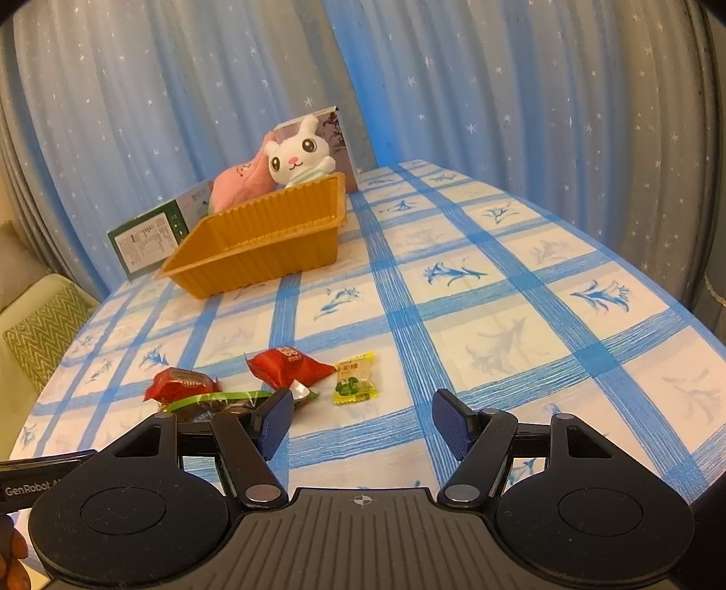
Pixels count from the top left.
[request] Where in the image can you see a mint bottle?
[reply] not in frame
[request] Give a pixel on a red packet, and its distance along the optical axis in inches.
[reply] x=286, y=366, 9.3 inches
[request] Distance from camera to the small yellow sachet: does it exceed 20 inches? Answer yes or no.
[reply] no
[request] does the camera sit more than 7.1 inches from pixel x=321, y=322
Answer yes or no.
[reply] yes
